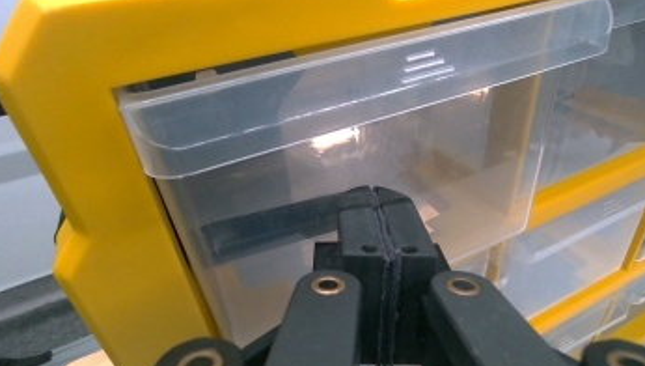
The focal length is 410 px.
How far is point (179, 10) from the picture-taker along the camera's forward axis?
0.07 meters

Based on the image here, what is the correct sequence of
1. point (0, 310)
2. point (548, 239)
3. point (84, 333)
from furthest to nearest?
point (0, 310) > point (84, 333) > point (548, 239)

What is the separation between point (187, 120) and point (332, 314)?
0.04 metres

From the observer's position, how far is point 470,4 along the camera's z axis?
0.10 metres

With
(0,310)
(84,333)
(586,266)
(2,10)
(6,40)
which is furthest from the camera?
(0,310)

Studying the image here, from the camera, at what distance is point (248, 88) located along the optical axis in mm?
78

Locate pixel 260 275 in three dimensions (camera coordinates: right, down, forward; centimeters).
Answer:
(-1.5, 2.2, 9.6)

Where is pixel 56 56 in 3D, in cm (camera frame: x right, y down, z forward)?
(-4.3, -2.0, 6.7)

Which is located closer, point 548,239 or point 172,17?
point 172,17

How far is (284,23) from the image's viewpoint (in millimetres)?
80

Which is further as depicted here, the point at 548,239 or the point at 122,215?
the point at 548,239

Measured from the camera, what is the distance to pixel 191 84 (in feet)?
0.25

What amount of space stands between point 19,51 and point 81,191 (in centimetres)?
2.6

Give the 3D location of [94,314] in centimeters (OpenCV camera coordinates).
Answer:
(-5.1, 3.0, 9.0)

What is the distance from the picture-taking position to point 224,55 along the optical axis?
0.08 metres

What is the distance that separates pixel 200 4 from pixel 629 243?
0.896 feet

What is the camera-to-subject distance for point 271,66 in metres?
0.08

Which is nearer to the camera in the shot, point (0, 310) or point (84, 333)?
point (84, 333)

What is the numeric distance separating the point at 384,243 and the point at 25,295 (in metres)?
1.60

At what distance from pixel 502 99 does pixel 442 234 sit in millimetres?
50

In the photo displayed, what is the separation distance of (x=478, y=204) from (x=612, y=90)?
0.08m

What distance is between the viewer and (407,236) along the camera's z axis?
3.45 inches

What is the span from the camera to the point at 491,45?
0.10 meters
